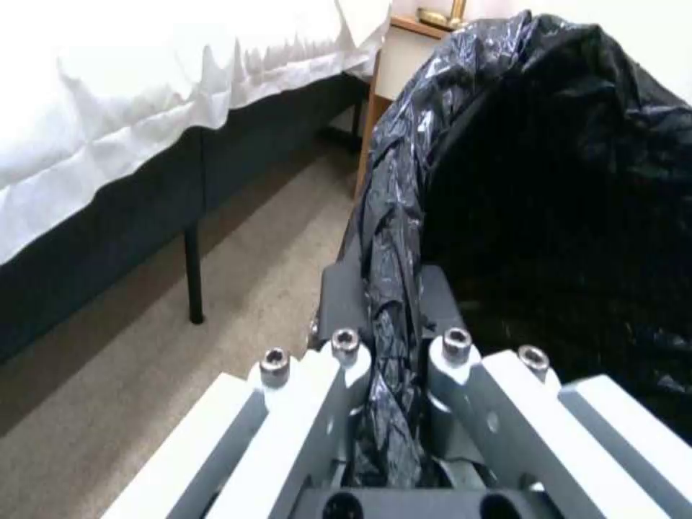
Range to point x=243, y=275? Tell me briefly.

From where the picture was taken, point x=243, y=275 is about 0.819 metres away.

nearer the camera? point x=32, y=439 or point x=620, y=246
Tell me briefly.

Measured from the camera, the closer of point x=32, y=439 and point x=620, y=246 is point x=620, y=246.

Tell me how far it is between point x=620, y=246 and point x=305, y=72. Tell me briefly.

The 3D distance between point x=620, y=246 and point x=305, y=72 comes to 0.618 metres.

